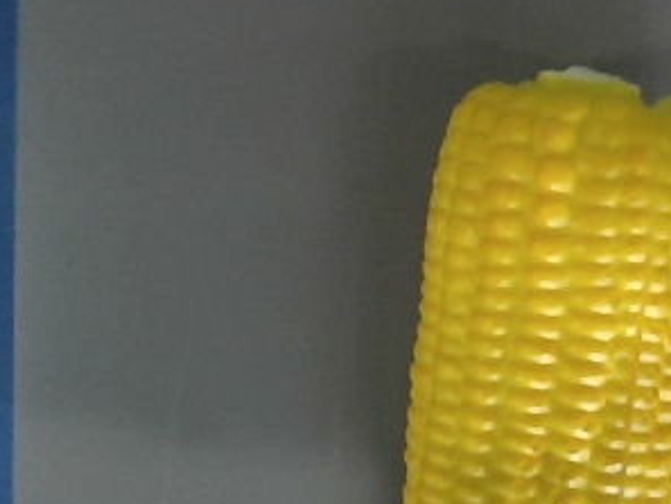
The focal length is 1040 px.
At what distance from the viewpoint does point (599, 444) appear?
6.62 inches

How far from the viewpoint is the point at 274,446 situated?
22.2 cm

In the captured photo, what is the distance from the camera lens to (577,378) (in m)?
0.167

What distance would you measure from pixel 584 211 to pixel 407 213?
2.14 inches

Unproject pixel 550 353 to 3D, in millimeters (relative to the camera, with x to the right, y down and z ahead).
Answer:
(35, 17, 167)

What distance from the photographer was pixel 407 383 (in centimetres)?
21.7

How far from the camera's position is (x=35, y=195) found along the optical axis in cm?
22.4

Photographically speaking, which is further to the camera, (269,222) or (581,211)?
(269,222)

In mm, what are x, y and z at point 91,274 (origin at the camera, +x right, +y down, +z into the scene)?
(-51, 5, 224)

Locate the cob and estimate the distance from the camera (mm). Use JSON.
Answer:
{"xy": [554, 444], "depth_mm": 169}

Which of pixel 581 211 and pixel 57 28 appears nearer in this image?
pixel 581 211

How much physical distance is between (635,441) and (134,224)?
0.111 m

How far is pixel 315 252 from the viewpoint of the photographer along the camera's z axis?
0.711 ft

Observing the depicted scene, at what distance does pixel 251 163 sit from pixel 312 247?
0.070 ft

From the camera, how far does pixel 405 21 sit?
0.686 ft

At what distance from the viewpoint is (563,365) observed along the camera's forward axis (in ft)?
0.548

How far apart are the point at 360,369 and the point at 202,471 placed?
0.041 m
